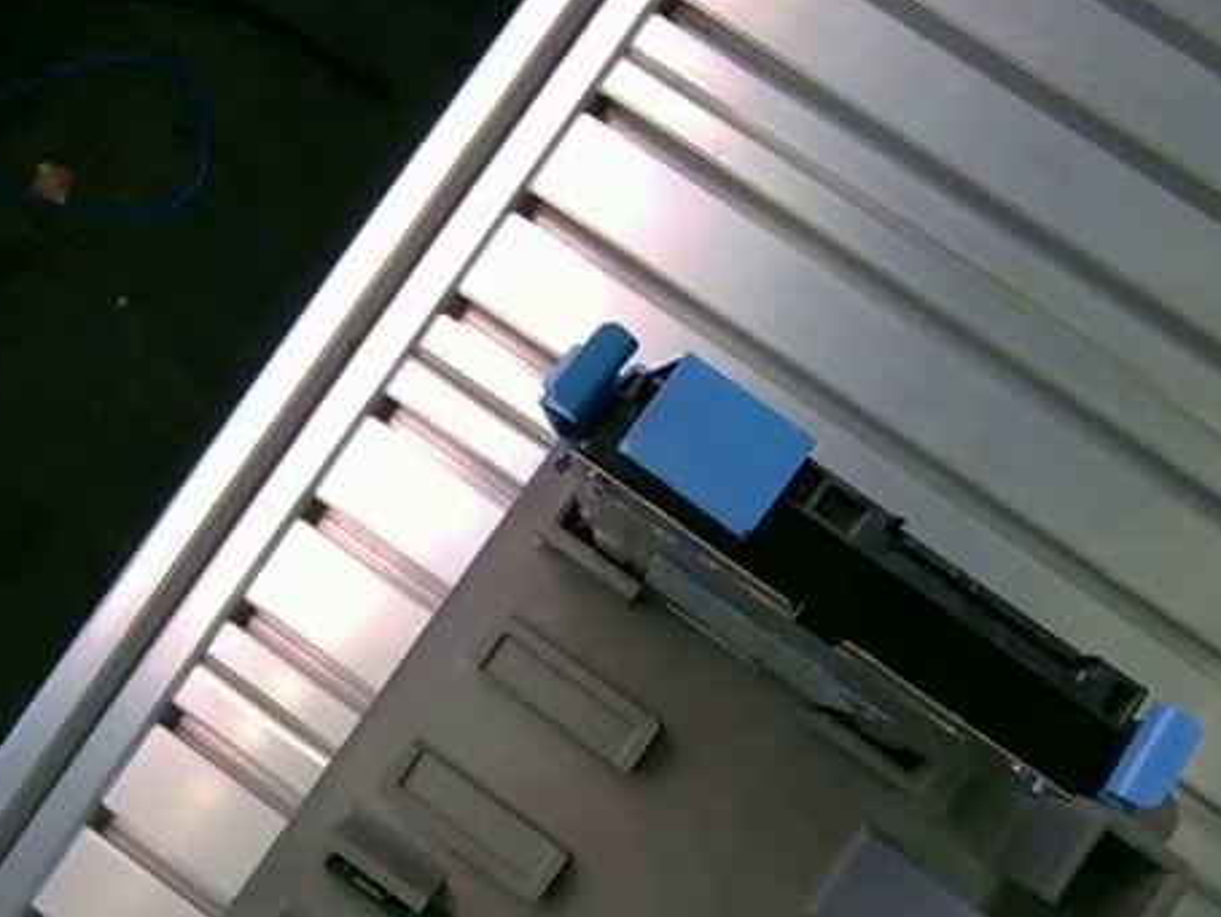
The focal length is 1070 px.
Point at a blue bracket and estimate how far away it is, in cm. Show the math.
Pixel: (1165, 740)
Opposite edges: (1127, 807), (1182, 711)
Size in the image = √((1182 - 1127)² + (807 - 711)²) = 111 px
True size ≈ 1.7 cm
Depth = focal length · true size / size in the image = 1070 · 1.7 / 111 = 16.4 cm
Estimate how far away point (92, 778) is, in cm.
33.5
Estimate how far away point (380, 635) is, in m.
0.332
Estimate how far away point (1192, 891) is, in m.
0.316
